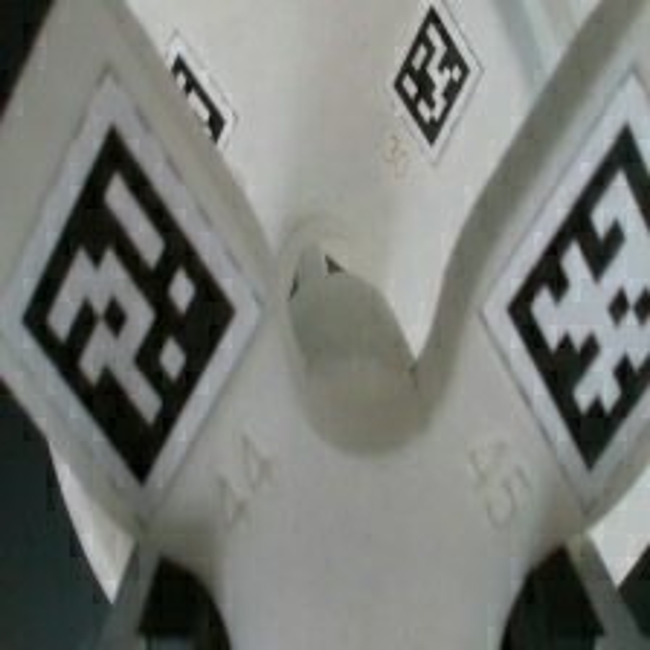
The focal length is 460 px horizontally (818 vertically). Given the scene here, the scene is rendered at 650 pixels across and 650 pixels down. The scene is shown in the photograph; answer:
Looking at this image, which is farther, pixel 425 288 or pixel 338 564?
pixel 425 288

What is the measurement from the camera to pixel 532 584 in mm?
71

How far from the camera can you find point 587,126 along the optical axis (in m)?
0.056

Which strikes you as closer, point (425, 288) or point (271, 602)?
point (271, 602)

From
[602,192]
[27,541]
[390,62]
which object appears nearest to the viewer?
[602,192]

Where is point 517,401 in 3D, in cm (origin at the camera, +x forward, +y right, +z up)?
(6.4, 2.6, -0.6)

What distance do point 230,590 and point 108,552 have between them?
0.427ft

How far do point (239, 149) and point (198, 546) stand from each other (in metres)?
0.112

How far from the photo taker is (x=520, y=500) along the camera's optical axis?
68 millimetres

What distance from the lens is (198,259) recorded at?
0.191ft

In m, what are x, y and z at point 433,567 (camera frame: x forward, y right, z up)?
(0.070, 0.016, -0.021)

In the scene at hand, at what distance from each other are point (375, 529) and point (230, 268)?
31mm

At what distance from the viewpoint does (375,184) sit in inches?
6.76

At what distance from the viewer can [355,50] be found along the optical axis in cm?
16.3

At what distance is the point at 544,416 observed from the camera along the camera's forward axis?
0.211ft

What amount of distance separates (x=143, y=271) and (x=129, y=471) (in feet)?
0.056

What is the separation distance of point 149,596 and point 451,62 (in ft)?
0.467

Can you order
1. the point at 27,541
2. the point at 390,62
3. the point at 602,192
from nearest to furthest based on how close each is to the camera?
the point at 602,192
the point at 390,62
the point at 27,541

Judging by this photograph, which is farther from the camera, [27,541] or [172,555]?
[27,541]

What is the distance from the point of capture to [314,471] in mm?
67

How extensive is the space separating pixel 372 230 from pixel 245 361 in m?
0.118

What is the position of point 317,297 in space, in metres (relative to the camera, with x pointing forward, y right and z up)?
(0.114, -0.003, 0.003)

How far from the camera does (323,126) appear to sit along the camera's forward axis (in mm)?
167
